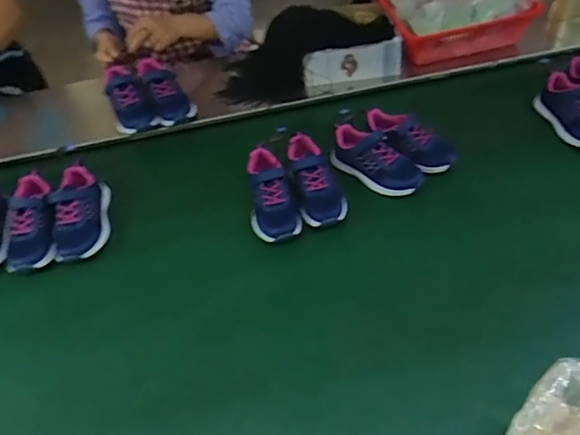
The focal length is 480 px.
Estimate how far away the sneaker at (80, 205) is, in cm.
88.5
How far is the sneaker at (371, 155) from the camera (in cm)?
91.9
